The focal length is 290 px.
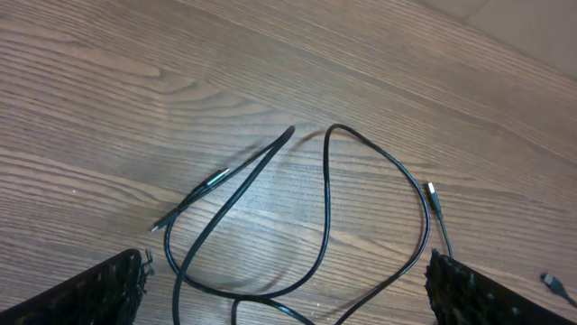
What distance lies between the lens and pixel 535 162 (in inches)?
18.50

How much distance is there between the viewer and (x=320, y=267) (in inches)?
13.10

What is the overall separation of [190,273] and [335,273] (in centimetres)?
16.0

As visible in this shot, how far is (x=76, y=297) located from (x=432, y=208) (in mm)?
407

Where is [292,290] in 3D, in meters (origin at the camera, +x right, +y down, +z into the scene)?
(0.003, 0.139, 0.319)

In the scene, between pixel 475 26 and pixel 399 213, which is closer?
pixel 399 213

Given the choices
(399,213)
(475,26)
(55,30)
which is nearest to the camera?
(55,30)

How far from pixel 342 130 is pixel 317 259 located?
0.16m

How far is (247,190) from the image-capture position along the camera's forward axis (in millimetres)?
324

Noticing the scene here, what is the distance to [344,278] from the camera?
0.34m

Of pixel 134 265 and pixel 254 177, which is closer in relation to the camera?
pixel 134 265

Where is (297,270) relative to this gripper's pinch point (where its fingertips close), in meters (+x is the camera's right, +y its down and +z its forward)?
(0.010, 0.085, 0.230)

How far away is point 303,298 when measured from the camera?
12.65 inches

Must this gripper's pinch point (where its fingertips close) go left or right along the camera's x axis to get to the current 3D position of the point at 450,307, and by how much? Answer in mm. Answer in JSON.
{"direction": "right", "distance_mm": 47}

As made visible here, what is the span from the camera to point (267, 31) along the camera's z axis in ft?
1.21

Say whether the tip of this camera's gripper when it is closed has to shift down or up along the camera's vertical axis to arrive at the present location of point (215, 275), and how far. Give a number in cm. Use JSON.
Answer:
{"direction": "down", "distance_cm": 8.2}

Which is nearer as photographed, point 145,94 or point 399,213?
point 145,94

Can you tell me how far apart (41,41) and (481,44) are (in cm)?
60.4

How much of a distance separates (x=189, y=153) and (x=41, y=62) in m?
0.17

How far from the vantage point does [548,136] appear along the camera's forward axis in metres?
0.49

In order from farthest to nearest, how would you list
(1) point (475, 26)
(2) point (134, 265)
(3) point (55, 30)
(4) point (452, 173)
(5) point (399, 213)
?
(1) point (475, 26)
(4) point (452, 173)
(5) point (399, 213)
(3) point (55, 30)
(2) point (134, 265)

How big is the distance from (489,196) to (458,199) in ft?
0.19

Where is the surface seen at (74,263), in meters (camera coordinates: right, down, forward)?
(-0.197, 0.092, 0.266)

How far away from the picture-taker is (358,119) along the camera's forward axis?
0.38 m

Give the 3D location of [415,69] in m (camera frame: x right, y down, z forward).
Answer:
(0.185, -0.138, 0.429)

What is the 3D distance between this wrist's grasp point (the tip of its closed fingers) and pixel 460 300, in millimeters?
50

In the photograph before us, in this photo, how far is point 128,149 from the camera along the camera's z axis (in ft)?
0.97
